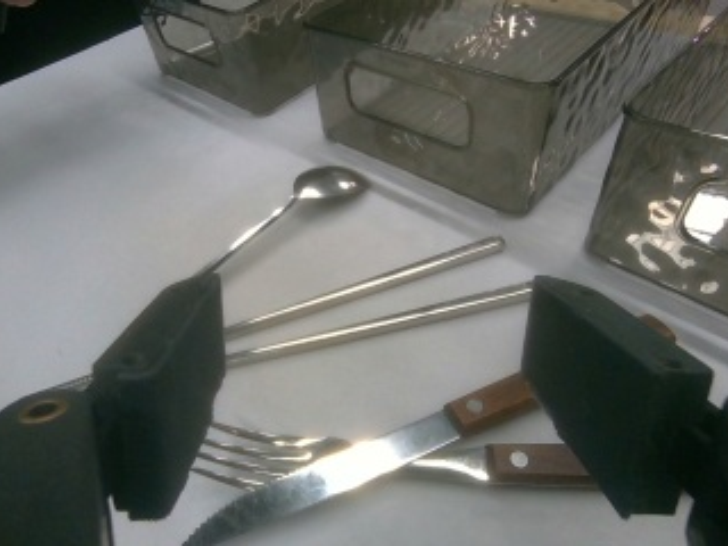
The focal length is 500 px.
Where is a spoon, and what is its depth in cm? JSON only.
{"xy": [324, 183], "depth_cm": 29.2}
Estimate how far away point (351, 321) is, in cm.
23.4
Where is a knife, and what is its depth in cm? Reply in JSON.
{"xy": [331, 476], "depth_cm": 17.7}
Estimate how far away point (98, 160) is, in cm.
35.9
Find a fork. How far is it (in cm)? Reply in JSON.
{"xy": [542, 465], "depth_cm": 16.8}
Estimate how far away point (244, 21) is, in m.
0.320
